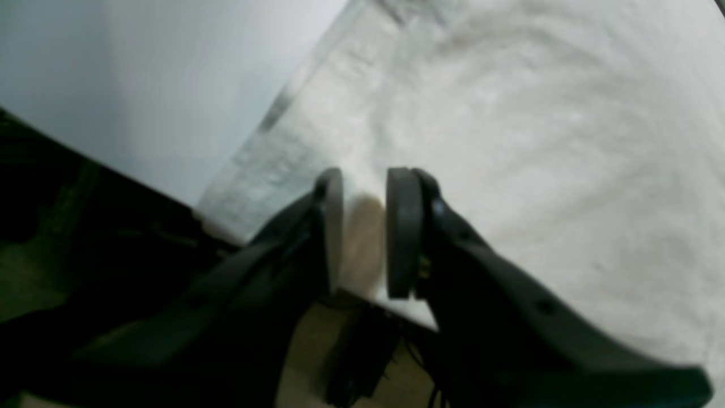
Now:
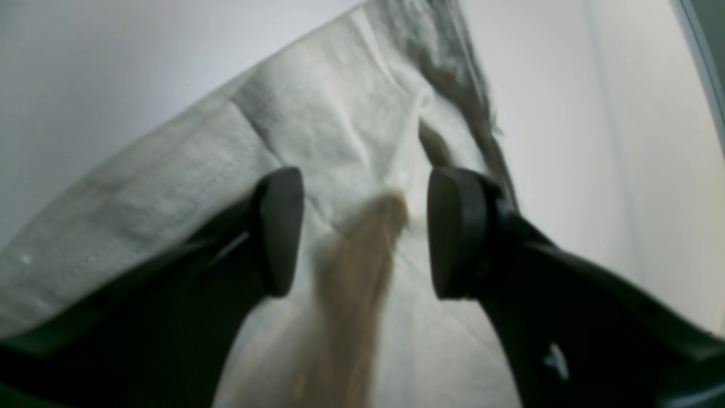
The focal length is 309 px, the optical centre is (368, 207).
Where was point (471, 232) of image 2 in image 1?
on the gripper
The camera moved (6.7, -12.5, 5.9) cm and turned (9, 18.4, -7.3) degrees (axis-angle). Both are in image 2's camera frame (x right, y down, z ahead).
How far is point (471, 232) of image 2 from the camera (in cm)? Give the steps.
Match in image 1: it moves with the camera, so can't triangulate
Depth by eye: about 8.0 cm
